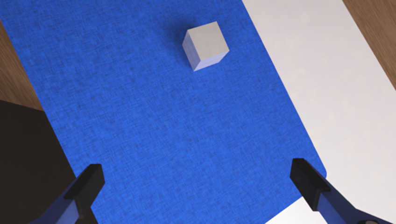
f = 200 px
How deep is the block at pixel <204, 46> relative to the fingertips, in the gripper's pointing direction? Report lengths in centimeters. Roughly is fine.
27 cm
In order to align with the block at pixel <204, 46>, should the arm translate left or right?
Right
